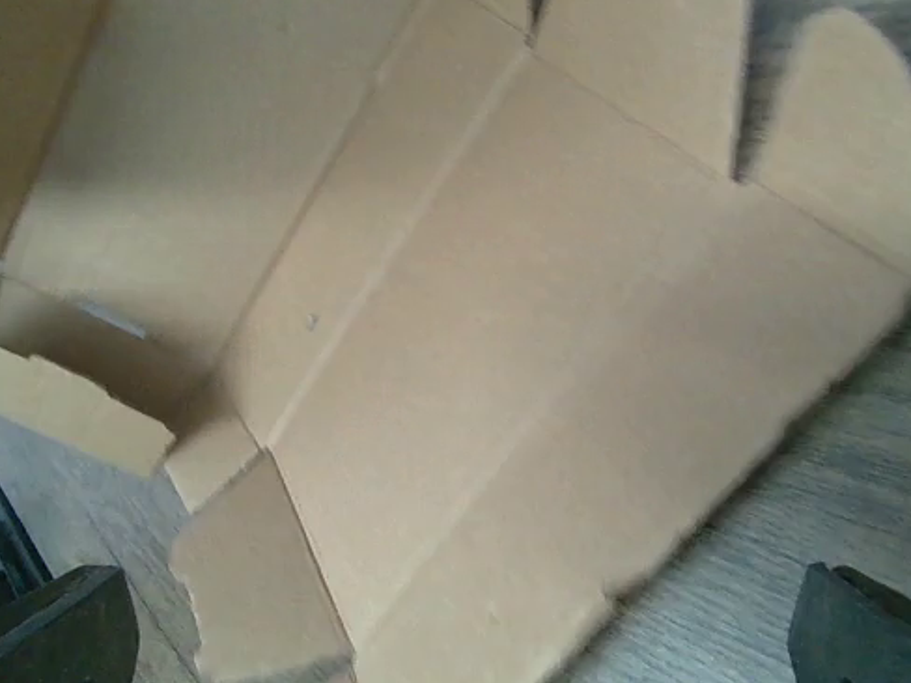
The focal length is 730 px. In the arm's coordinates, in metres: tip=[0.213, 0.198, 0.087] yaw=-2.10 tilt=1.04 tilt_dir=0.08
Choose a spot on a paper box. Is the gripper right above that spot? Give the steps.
Paper box: at (458, 301)
Where the gripper would land: (728, 611)
Offset right in the image ~ -0.073 m
Offset up in the image ~ 0.089 m
Image right, in the arm's axes = (cos(yaw), sin(yaw)) = (cos(-2.10), sin(-2.10)) = (-0.505, -0.863)
Image up, in the arm's axes = (-sin(yaw), cos(yaw)) = (0.863, -0.505)
Move = offset right * image right + offset up * image up = -0.073 * (-0.505, -0.863) + 0.089 * (0.863, -0.505) = (0.114, 0.018) m
New position = tip + move = (0.213, 0.198) + (0.114, 0.018) = (0.327, 0.216) m
Distance to move = sqrt(0.114**2 + 0.018**2) = 0.115 m
Lined up (within 0.02 m)? 0.115 >= 0.02, so no
